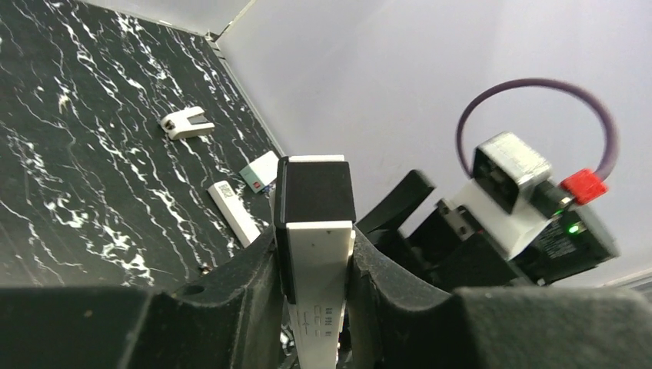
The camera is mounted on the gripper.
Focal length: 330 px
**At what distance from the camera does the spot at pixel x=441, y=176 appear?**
approximately 79.1 cm

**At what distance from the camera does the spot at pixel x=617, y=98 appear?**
approximately 63.1 cm

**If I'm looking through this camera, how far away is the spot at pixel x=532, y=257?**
approximately 25.6 cm

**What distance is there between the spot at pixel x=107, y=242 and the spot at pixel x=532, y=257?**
approximately 44.3 cm

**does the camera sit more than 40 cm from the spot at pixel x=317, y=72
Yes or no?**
yes

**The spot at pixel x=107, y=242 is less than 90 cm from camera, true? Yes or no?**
yes

